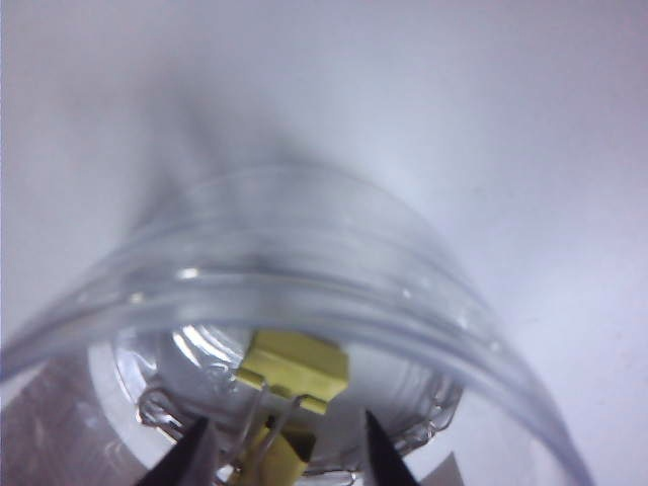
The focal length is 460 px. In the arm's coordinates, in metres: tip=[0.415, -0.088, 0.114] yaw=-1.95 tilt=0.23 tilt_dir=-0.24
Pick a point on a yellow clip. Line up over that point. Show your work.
Yellow clip: at (296, 370)
Spot straight below the gripper: (297, 379)
Offset right in the image ≈ 0.000 m
Offset up in the image ≈ 0.003 m
Image right, in the arm's axes = (cos(yaw), sin(yaw)) = (cos(-1.95), sin(-1.95)) = (-0.370, -0.929)
Image up, in the arm's axes = (-sin(yaw), cos(yaw)) = (0.929, -0.370)
Move = offset right · image right + offset up · image up = 0.000 · (-0.370, -0.929) + 0.003 · (0.929, -0.370) = (0.003, -0.001) m
Target = tip + move = (0.415, -0.088) + (0.003, -0.001) = (0.418, -0.089) m
Distance to move = √(0.003² + (-0.001)²) = 0.003 m
Already lined up (within 0.02 m)? 0.003 < 0.02, so yes
